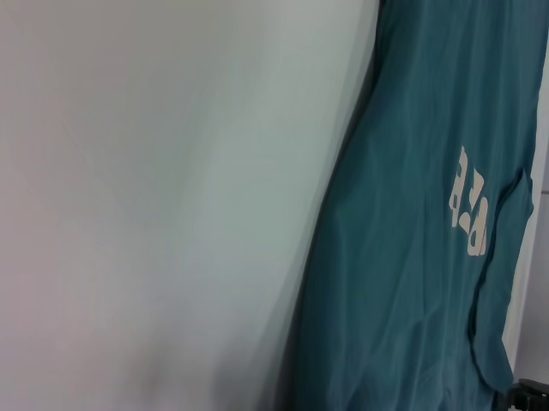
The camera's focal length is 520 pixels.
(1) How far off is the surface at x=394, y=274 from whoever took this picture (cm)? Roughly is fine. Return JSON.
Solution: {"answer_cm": 24}
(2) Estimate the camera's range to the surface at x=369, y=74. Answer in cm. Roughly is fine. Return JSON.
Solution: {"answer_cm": 22}
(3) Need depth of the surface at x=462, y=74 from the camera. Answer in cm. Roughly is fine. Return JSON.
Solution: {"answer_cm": 33}
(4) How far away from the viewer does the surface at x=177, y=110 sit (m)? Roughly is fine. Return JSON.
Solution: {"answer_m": 0.12}
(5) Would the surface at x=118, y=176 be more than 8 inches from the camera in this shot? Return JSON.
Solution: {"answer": false}
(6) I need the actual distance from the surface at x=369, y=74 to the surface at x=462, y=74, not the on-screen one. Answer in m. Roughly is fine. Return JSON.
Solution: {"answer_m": 0.14}
